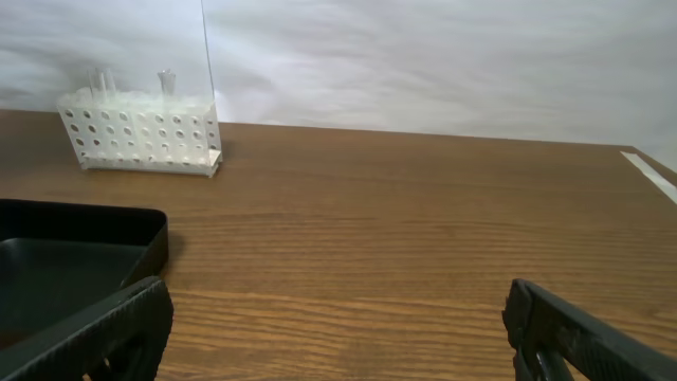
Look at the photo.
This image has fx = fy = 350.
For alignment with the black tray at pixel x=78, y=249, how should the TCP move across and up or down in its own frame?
25.8 cm left, then 13.4 cm down
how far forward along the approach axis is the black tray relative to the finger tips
About 19.3 cm
